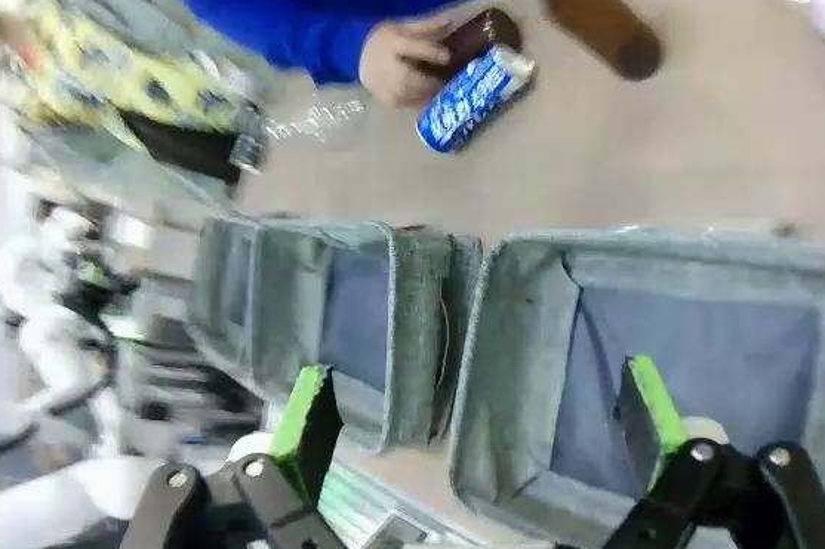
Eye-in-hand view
Question: What's the span of the blue can at pixel (498, 74) along its longest direction? Use cm.
Answer: Probably 13.5 centimeters.

Question: Guess how far the blue can at pixel (498, 74) is from the lens. Use cm.
Answer: Approximately 51.2 centimeters.

Question: In this image, is the blue can at pixel (498, 74) narrower than 2.2 centimeters? Answer yes or no.
Answer: No.

